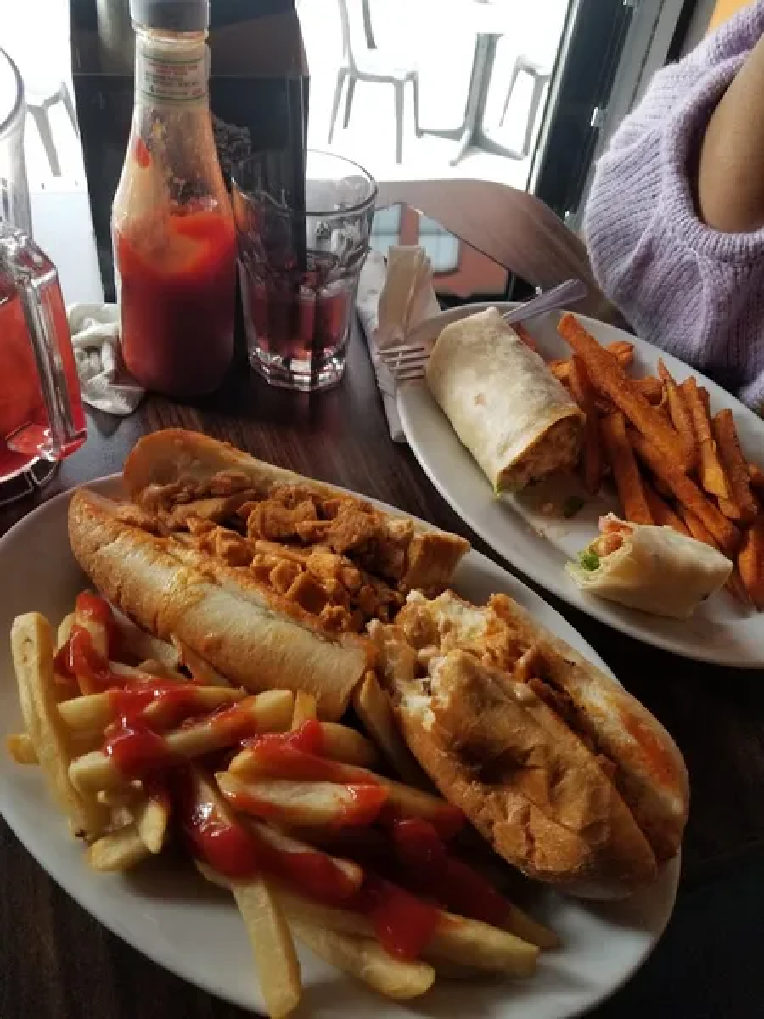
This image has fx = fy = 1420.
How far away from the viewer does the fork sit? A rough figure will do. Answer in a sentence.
The photo places the fork at a depth of 79 cm.
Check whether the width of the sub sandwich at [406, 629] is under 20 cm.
Yes
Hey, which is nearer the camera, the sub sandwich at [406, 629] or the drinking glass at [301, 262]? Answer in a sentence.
When the sub sandwich at [406, 629] and the drinking glass at [301, 262] are compared by distance to the camera, the closer is the sub sandwich.
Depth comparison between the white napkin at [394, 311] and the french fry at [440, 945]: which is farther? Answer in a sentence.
Ranking the white napkin at [394, 311] and the french fry at [440, 945] by depth, the farther comes out as the white napkin.
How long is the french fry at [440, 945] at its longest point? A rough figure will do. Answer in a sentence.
The true length of the french fry at [440, 945], not its pixel size, is 9 cm.
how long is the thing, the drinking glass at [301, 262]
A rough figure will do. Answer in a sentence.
The span of the drinking glass at [301, 262] along its longest direction is 12 cm.
